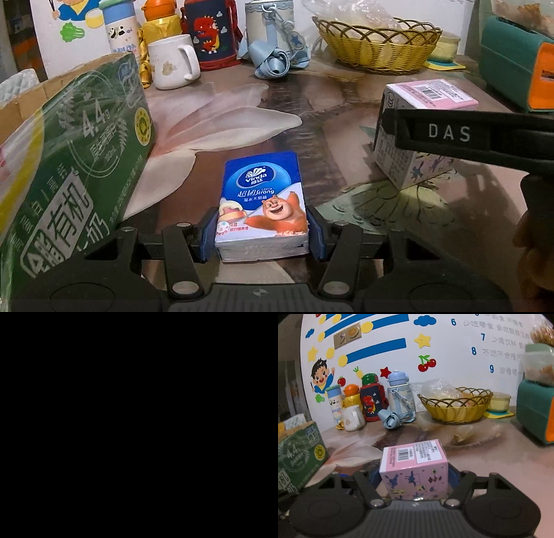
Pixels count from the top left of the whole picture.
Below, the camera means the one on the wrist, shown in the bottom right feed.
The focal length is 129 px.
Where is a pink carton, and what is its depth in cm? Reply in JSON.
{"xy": [414, 469], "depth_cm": 10.7}
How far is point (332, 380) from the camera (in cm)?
51.2
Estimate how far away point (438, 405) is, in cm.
31.8
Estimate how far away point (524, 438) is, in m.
0.226
